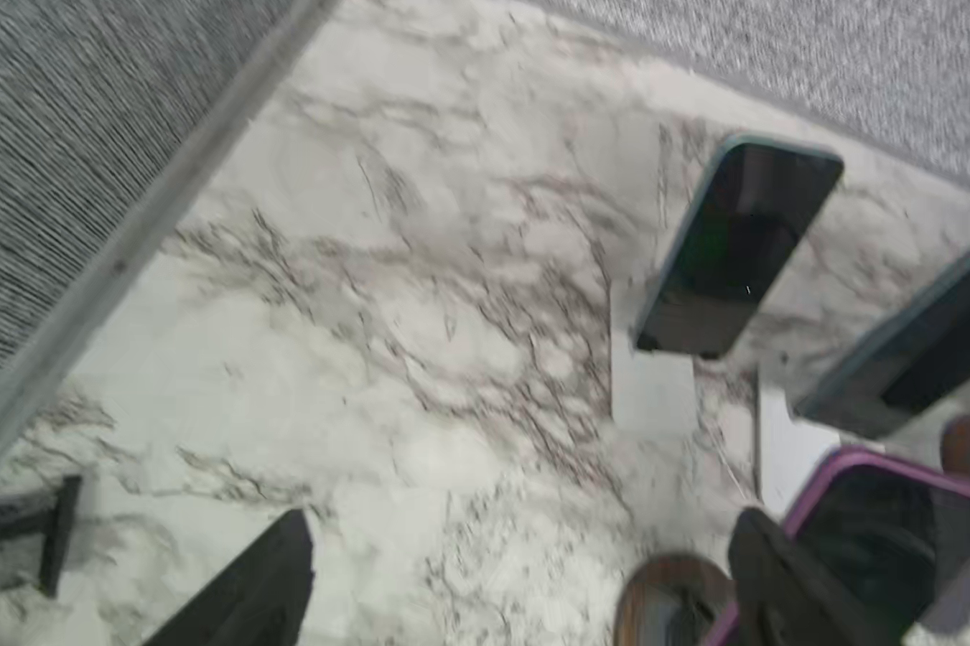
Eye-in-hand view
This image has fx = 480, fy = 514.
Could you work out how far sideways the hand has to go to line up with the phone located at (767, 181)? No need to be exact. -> I'd say 0.13 metres to the right.
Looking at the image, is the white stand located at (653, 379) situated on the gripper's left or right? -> I'd say right.
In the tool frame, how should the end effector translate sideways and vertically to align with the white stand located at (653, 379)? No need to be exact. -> Go 0.10 metres to the right and 0.15 metres down.
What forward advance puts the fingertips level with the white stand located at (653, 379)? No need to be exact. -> Around 0.22 metres forward.
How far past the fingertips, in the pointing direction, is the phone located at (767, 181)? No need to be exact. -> That'd be 0.18 metres.
